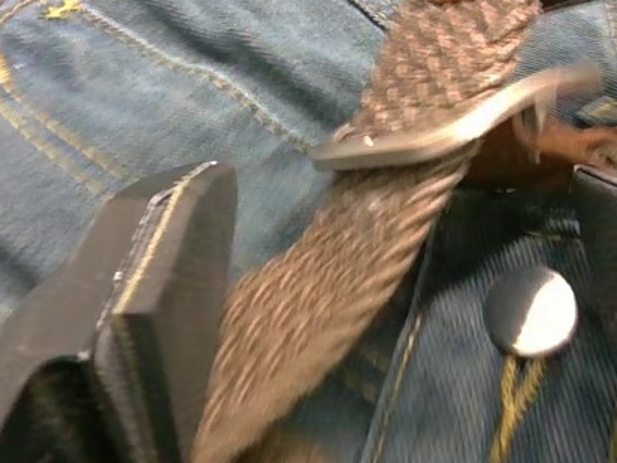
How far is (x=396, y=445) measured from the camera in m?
0.106

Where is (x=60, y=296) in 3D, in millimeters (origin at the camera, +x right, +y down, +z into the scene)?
(-26, 7, 65)

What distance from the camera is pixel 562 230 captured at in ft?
0.400

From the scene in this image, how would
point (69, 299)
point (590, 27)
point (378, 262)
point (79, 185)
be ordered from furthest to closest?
point (590, 27) > point (79, 185) > point (378, 262) > point (69, 299)

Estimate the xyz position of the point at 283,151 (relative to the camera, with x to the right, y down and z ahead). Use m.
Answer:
(-0.006, -0.020, 0.144)

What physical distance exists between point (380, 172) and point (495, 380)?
0.146 feet

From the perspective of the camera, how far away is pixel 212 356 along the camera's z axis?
82 mm

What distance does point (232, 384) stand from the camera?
0.099 metres

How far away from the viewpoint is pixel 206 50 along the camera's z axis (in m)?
0.159

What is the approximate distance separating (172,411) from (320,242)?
0.047m

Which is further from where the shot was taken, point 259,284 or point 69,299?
point 259,284

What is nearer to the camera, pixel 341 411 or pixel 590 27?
pixel 341 411

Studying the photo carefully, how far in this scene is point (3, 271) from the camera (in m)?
0.124

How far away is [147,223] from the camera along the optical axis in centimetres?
7.4

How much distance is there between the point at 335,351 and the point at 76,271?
0.042 m

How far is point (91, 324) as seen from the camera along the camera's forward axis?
60 mm

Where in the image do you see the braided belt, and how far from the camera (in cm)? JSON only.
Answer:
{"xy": [327, 286], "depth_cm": 10.1}

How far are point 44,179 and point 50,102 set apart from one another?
0.94 inches
